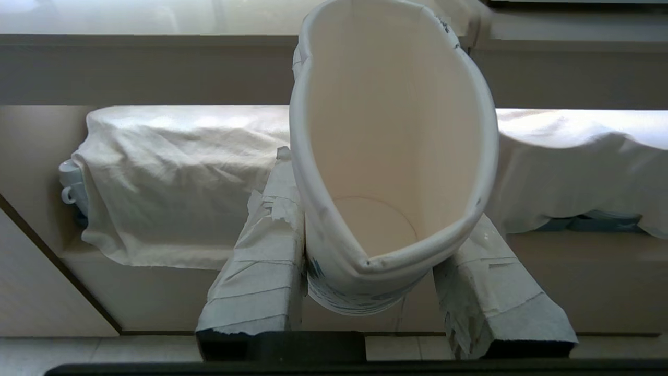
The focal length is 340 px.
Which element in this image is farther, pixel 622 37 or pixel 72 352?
pixel 72 352

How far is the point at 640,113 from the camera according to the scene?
74.7 cm

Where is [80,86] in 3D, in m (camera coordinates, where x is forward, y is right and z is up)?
(0.499, -0.380, 0.149)

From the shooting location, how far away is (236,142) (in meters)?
0.786

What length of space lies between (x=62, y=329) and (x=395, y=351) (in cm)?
99.5

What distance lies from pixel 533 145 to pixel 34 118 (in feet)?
3.469

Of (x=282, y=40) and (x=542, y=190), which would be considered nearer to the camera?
(x=282, y=40)

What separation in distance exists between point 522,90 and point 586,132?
1.142 feet

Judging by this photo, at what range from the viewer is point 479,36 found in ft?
1.452

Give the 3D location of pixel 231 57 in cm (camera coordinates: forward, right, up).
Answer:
(46.6, -14.4, 18.0)

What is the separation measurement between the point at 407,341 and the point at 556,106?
0.809 meters

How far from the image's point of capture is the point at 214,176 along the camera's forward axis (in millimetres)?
762

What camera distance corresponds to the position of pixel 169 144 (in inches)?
31.00

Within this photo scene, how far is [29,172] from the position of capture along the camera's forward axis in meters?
0.704

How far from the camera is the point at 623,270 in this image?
81.9 cm

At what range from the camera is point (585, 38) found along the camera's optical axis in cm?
45.0

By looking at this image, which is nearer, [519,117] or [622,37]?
[622,37]

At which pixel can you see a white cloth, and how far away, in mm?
(171, 178), 766 mm
